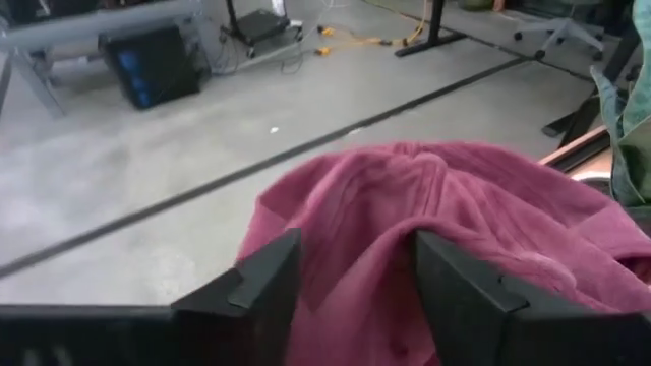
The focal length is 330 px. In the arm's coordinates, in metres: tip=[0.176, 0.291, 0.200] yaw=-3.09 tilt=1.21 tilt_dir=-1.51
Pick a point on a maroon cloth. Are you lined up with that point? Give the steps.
Maroon cloth: pixel (448, 204)
Spot straight below the gripper: (358, 257)
Error right in the picture ≈ 0.032 m
Error up in the picture ≈ 0.013 m
Picture right, in the arm's axes = (cos(yaw), sin(yaw)) = (cos(-3.09), sin(-3.09)) = (-0.999, -0.052)
Picture up, in the arm's axes = (-sin(yaw), cos(yaw)) = (0.052, -0.999)
Move = error right × picture right + error up × picture up = 0.032 × (-0.999, -0.052) + 0.013 × (0.052, -0.999) = (-0.031, -0.015) m
New position = tip + move = (0.176, 0.291) + (-0.031, -0.015) = (0.145, 0.276) m
Distance to move = √((-0.031)² + (-0.015)²) = 0.034 m
Lined up (within 0.02 m)? 0.034 ≥ 0.02, so no
